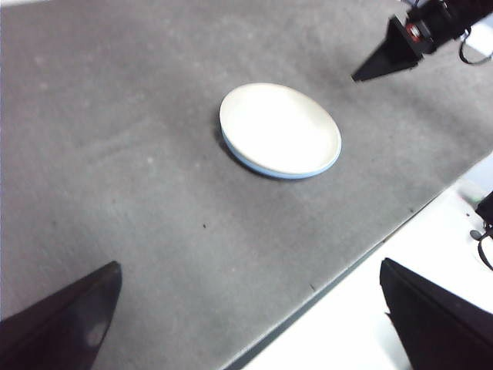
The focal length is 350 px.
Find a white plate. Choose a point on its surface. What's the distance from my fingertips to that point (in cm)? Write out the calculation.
Where the fingertips would meet: at (255, 269), depth ≈ 12.3 cm
White plate: at (278, 131), depth ≈ 58.2 cm
Forward = object depth - fingertip depth = 58.2 - 12.3 = 45.9 cm
Right of the fingertips ≈ 4.2 cm
Down from the fingertips ≈ -12.0 cm
Total distance = √(forward² + right² + down²) = √(45.9² + 4.2² + (-12.0)²) = 47.6 cm
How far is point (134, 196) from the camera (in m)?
0.471
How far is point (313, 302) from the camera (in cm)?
42.9
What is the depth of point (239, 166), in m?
0.536
